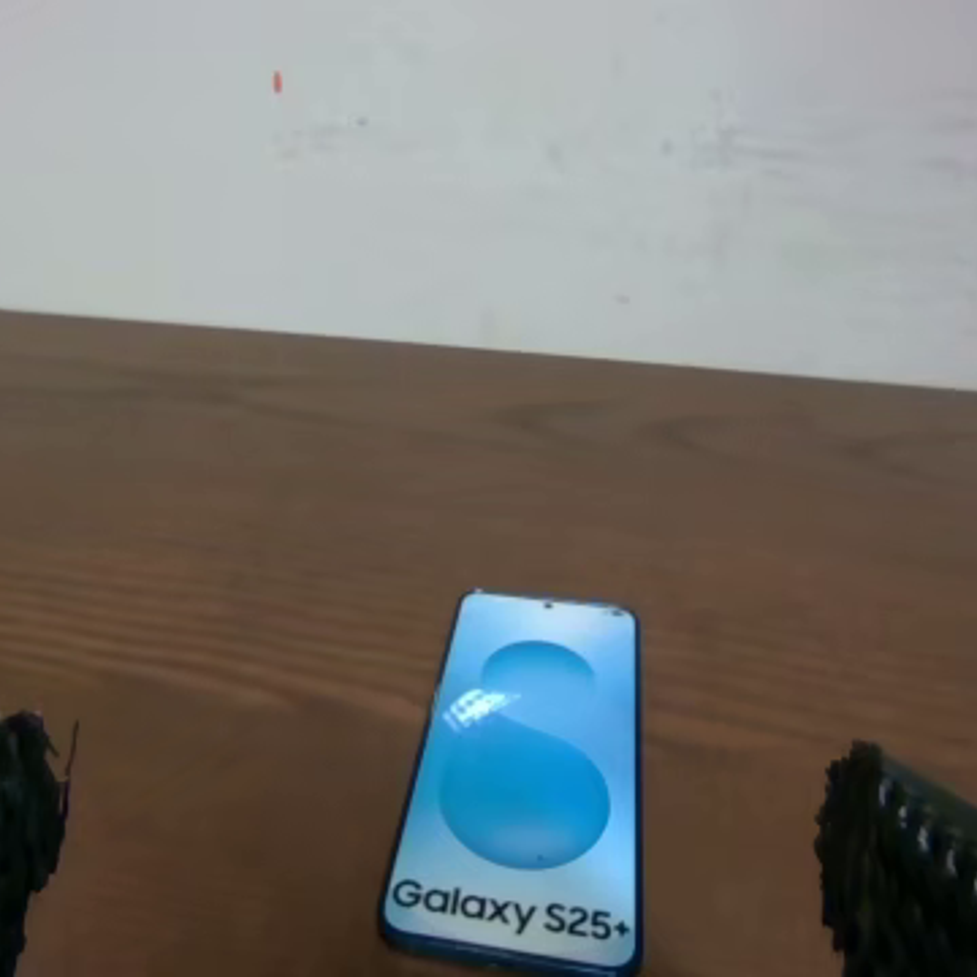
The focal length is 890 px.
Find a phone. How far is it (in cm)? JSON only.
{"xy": [508, 894], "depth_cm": 25.2}
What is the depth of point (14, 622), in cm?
35.7
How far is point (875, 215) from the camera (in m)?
0.537
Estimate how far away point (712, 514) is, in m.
0.444
